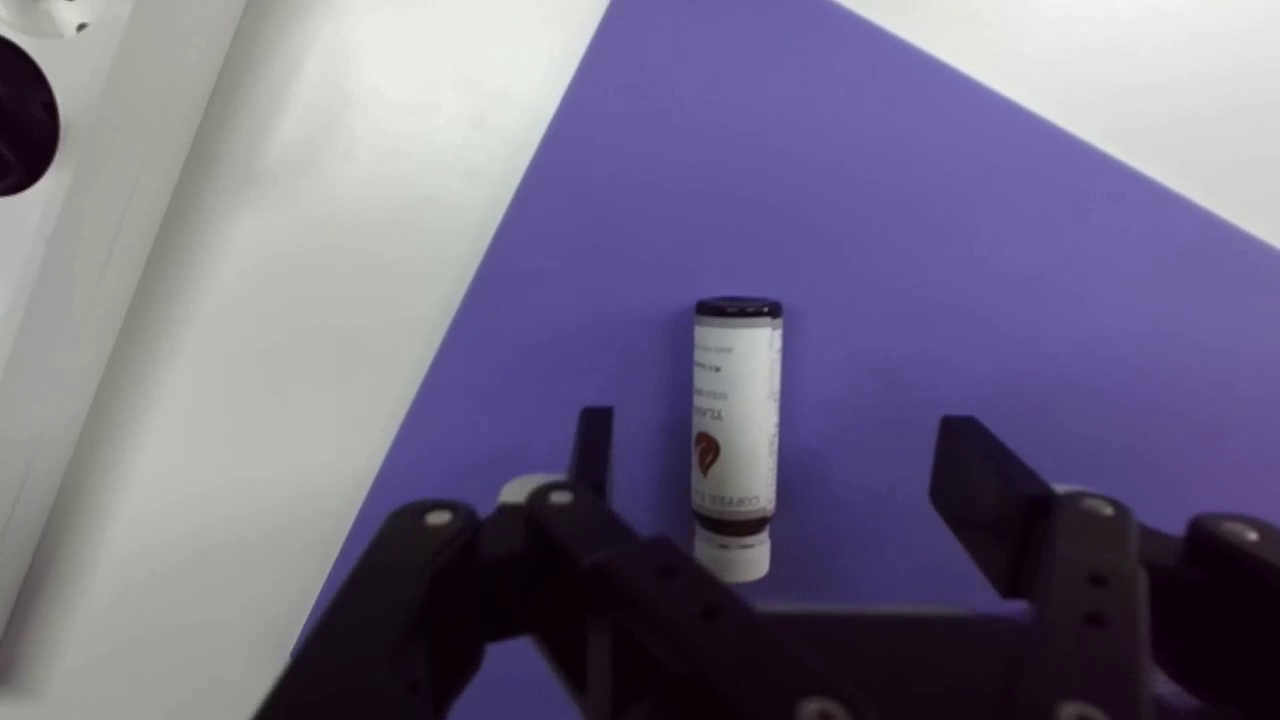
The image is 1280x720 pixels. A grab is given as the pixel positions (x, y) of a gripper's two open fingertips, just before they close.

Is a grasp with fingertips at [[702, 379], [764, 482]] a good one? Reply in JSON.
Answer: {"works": false, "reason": "too_narrow"}

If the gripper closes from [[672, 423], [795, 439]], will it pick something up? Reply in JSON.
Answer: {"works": true}

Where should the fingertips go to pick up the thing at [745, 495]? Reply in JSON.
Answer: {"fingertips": [[657, 432], [809, 436]]}

